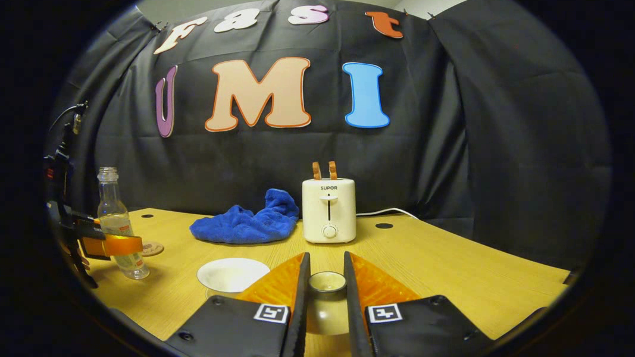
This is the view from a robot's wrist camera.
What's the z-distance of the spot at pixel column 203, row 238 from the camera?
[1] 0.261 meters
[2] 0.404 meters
[2] 0.404 meters
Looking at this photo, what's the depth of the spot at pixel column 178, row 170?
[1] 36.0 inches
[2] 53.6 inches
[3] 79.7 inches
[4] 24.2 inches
[4] 24.2 inches
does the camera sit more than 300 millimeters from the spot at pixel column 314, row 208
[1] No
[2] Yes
[2] Yes
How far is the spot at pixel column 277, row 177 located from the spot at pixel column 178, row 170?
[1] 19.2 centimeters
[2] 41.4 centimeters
[2] 41.4 centimeters
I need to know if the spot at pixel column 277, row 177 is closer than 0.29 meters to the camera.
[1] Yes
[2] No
[2] No
